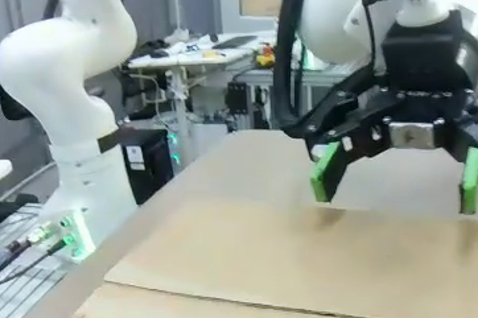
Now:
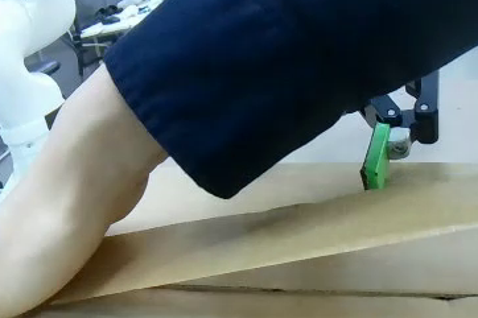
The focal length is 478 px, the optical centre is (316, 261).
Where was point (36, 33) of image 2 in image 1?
[98, 57]
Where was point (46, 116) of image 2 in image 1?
[99, 139]
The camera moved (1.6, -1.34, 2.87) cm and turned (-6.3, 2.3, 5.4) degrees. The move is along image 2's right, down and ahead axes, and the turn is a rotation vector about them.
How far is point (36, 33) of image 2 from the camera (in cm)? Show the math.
Same point in image 1: (98, 57)
Lens distortion: too large to triangulate
Depth ≈ 54.1 cm
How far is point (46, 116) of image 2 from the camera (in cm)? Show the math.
Same point in image 1: (99, 139)
Lens distortion: too large to triangulate
Depth ≈ 59.0 cm
